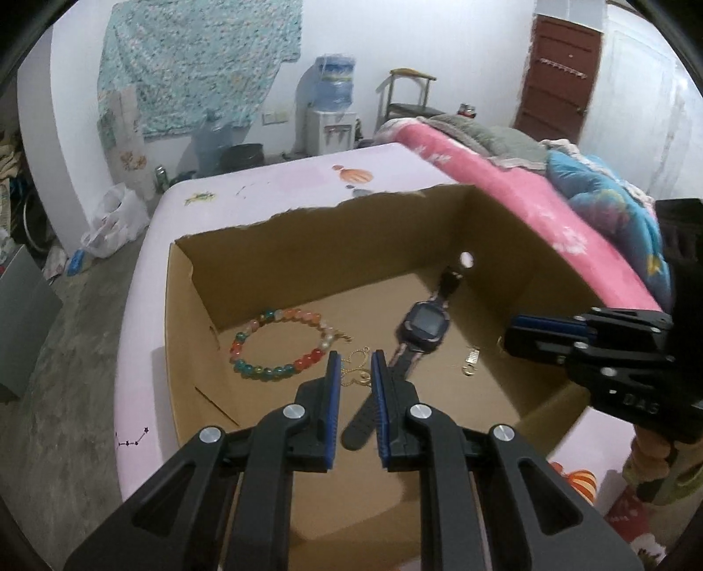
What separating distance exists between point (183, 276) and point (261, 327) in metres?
0.104

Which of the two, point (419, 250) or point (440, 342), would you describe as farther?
point (419, 250)

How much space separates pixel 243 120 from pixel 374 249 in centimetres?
167.1

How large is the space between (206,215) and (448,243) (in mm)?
349

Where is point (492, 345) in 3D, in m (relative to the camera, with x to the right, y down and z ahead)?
(0.143, 0.051, 0.246)

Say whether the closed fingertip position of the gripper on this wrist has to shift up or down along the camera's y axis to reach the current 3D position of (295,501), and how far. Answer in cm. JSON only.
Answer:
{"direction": "down", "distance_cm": 11.3}

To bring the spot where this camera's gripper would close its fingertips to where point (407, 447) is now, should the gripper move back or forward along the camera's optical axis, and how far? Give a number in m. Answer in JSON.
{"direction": "back", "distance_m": 0.065}

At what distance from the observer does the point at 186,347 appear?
0.131m

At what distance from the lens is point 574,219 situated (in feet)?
1.430

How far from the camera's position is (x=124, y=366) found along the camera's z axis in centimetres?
19.5

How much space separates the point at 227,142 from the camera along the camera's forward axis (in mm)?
1328

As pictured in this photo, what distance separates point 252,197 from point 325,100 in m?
1.396

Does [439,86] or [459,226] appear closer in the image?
[459,226]

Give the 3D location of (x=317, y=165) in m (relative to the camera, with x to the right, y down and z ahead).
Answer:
(-0.070, -0.264, 0.498)

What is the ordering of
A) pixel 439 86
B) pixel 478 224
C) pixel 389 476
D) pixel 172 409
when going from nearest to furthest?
1. pixel 172 409
2. pixel 389 476
3. pixel 478 224
4. pixel 439 86

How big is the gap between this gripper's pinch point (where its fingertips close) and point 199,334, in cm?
11.5

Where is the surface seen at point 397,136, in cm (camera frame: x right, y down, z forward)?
(12.0, -41.9, 61.4)

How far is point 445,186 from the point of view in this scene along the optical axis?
233mm

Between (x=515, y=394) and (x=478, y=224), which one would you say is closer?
(x=515, y=394)

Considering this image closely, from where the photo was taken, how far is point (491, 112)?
75.98 inches

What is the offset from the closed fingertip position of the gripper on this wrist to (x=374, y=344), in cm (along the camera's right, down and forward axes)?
(2.0, 0.9, 11.1)

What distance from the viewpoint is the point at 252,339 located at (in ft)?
0.771

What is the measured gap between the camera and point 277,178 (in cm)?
45.8

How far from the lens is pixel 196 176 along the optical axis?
140.7cm

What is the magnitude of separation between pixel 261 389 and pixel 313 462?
0.512 ft

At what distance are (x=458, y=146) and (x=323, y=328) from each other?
57.3cm

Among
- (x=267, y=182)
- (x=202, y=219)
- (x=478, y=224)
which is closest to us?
(x=478, y=224)
